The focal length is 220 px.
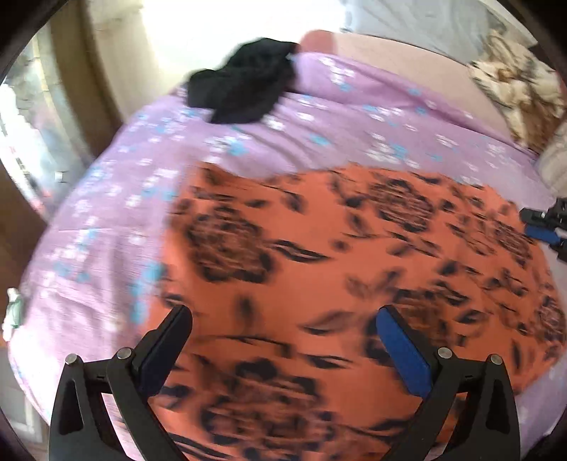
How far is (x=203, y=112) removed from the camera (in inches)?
16.10

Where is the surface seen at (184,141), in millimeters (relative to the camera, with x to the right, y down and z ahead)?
(-183, -191, 345)

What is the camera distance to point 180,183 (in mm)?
264

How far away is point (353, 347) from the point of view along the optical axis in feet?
0.379

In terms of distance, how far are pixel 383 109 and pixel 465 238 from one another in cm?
35.6

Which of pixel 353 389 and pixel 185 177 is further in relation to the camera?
pixel 185 177

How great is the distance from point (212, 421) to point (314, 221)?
0.553ft

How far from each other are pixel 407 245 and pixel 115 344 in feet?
0.860

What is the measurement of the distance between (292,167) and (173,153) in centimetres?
22.1

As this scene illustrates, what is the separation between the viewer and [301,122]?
13.59 inches

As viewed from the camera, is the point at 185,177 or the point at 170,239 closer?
the point at 170,239

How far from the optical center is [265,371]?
0.368 feet

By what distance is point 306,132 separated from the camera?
323 millimetres

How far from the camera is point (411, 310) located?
122 millimetres

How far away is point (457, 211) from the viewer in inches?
7.31

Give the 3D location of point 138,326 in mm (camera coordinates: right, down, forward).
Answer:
(-123, 71, 146)

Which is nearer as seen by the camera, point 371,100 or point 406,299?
point 406,299

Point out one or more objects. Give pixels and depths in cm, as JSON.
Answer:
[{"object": "crumpled black garment", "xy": [245, 85], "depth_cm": 36.4}, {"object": "purple flowered sheet", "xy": [248, 142], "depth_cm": 31.2}]
